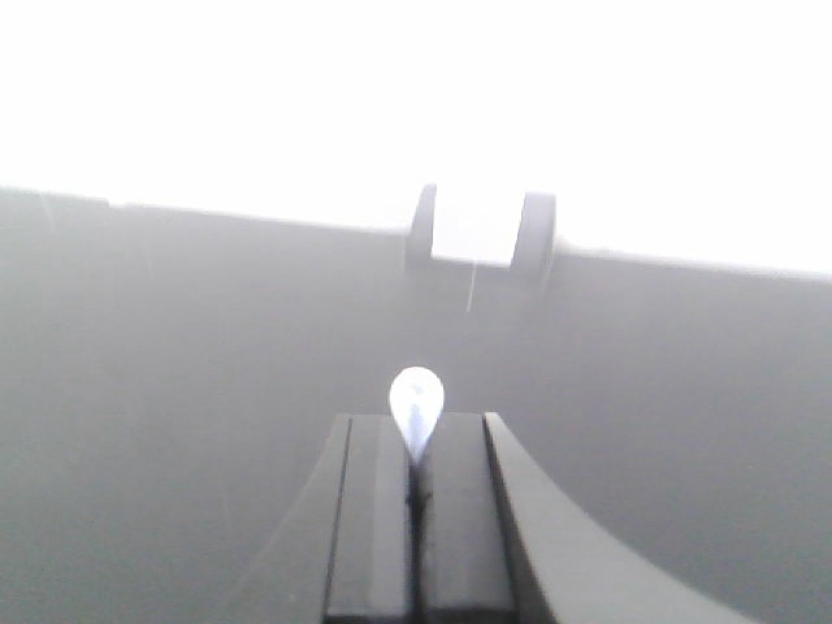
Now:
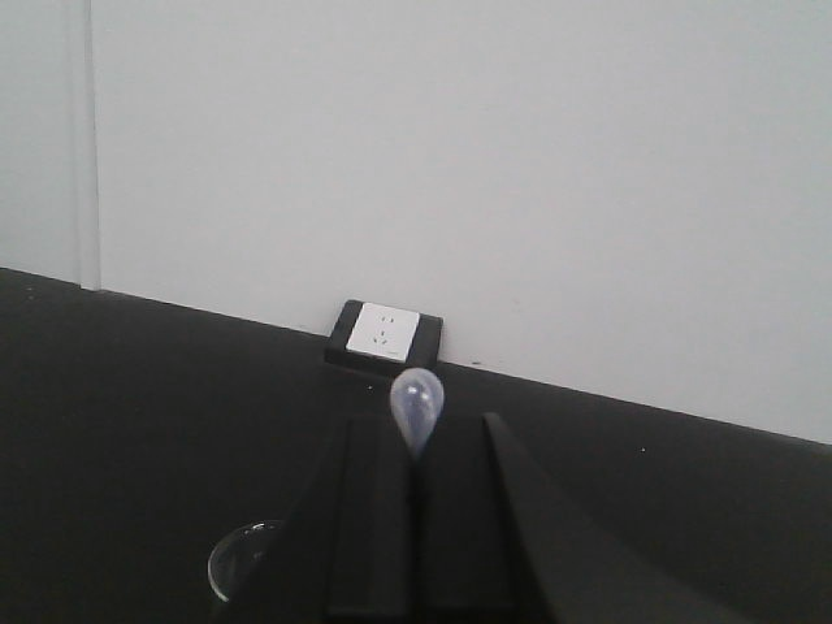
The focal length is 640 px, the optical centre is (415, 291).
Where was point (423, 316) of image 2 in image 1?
[529, 196]
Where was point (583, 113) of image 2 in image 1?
out of view
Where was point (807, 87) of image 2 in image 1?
out of view
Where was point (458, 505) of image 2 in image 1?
on the gripper
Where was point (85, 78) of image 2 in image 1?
out of view
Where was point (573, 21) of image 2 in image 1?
out of view
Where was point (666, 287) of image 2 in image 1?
out of view
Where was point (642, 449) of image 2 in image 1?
out of view
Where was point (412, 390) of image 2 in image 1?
moved
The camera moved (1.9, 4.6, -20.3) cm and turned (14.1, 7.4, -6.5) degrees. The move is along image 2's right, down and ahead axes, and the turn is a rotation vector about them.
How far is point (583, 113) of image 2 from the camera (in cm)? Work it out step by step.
Same point in image 1: out of view, so can't triangulate
Estimated depth ≈ 79.3 cm
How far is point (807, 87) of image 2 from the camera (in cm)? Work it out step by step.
Same point in image 1: out of view, so can't triangulate
Estimated depth ≈ 73.1 cm
